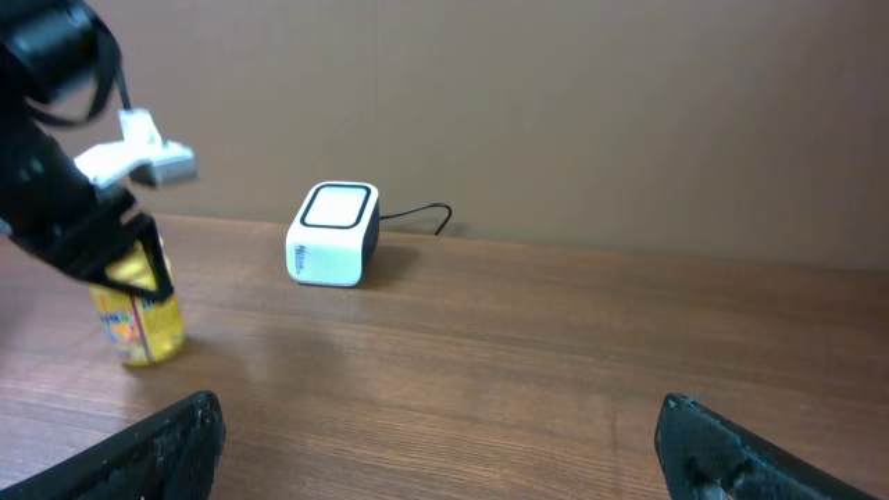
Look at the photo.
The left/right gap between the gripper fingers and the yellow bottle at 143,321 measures 25.0 centimeters to the left.
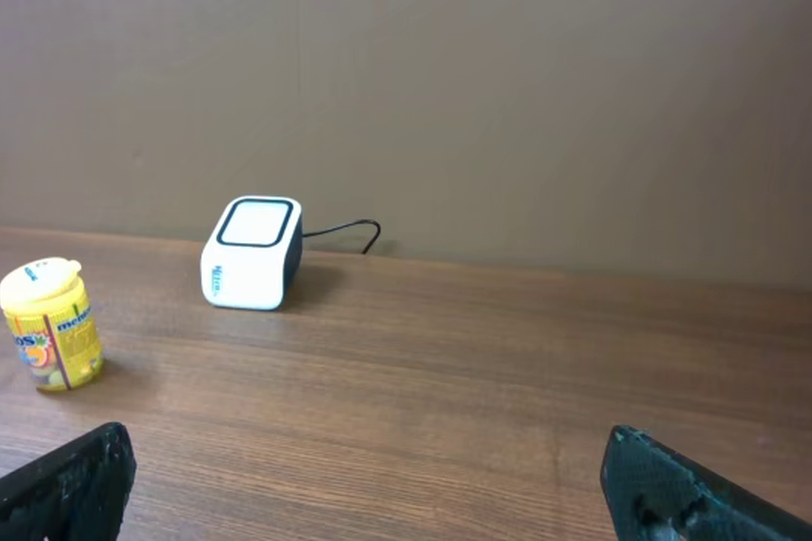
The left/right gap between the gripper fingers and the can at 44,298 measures 24.4 centimeters to the left.
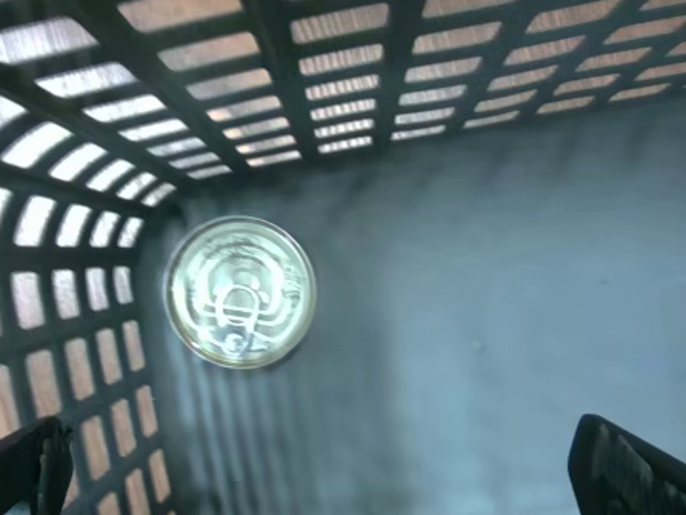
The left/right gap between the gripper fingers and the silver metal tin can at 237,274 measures 4.2 centimeters to the left.
